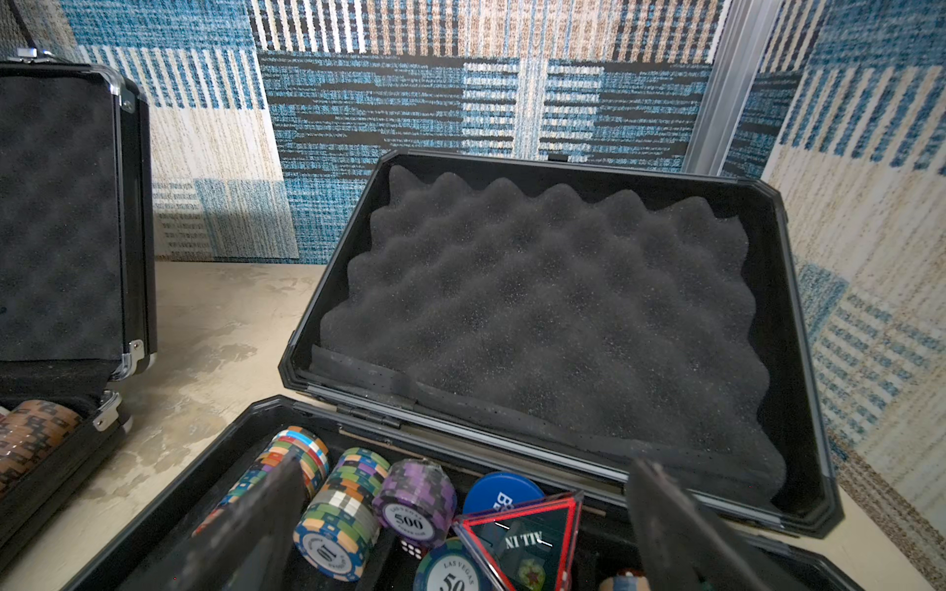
The remaining forward travel before the fingers are even with the silver latch located at 126,370 is thirteen centimetres.
The side of the gripper that the silver latch located at 126,370 is on is the left.
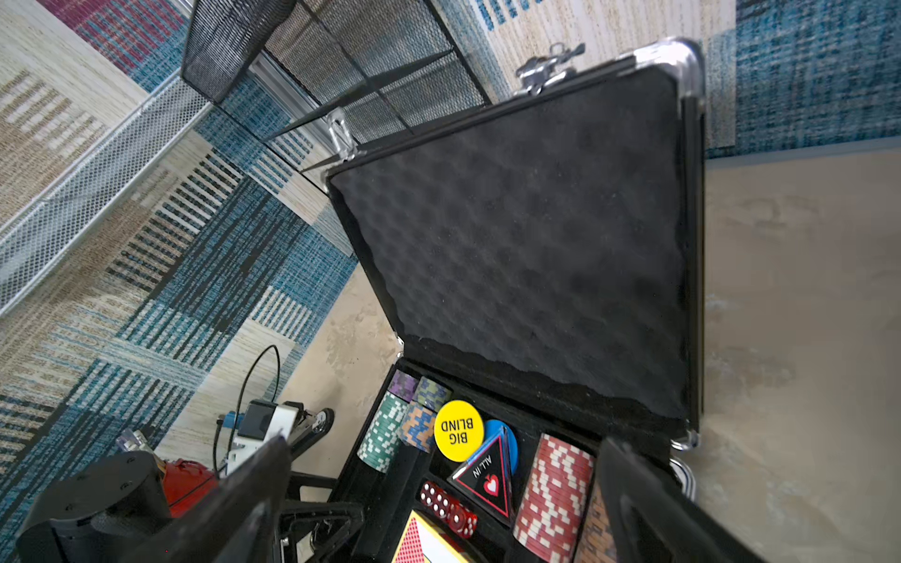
The remaining forward travel before the fingers are even with the chrome corner cap located at 674,53 is eight centimetres.
The side of the gripper that the chrome corner cap located at 674,53 is on is the right.
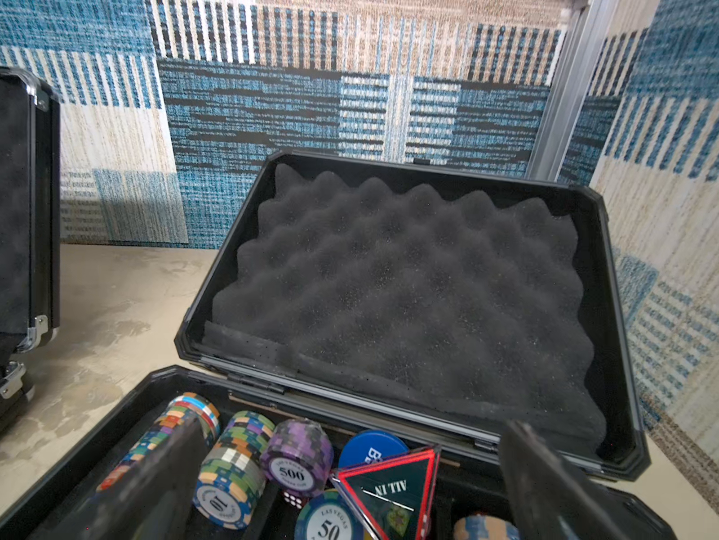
The remaining forward travel before the fingers are even with the silver latch located at 13,385 is ten centimetres.
The side of the gripper that the silver latch located at 13,385 is on is the left.
